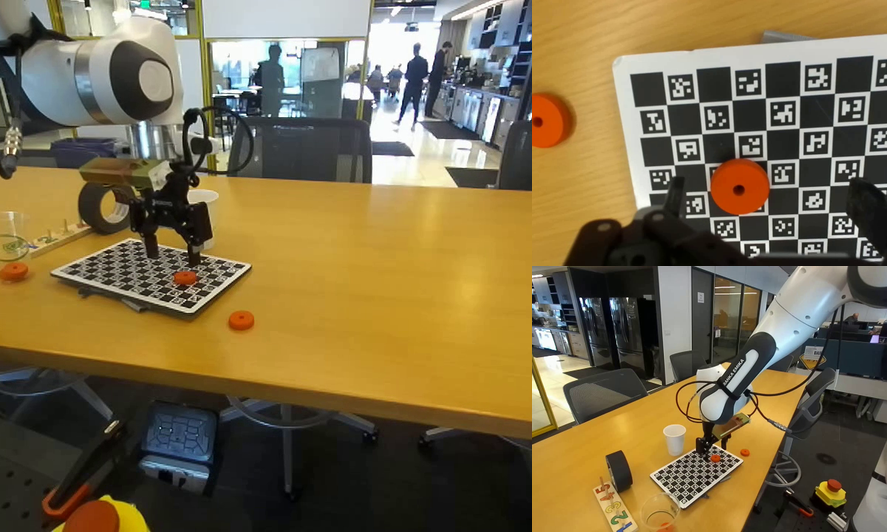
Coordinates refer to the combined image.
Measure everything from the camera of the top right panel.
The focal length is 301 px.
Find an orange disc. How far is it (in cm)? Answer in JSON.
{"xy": [739, 179], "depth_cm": 18.8}
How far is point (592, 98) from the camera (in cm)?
20.8
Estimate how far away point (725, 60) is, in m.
0.175
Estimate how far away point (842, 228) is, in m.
0.205
